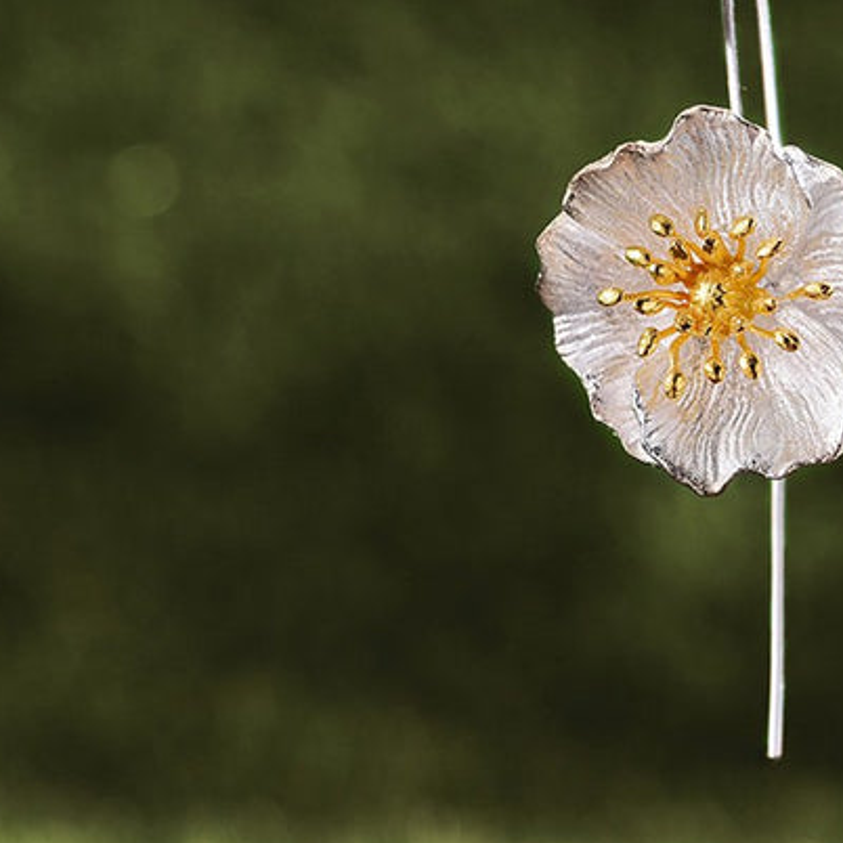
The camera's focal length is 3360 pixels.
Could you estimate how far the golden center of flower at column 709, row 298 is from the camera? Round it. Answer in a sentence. In this image, the depth of the golden center of flower at column 709, row 298 is roughly 15 centimeters.
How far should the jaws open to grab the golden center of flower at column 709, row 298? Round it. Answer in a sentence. To grasp the golden center of flower at column 709, row 298, the gripper must open about 1 centimeter.
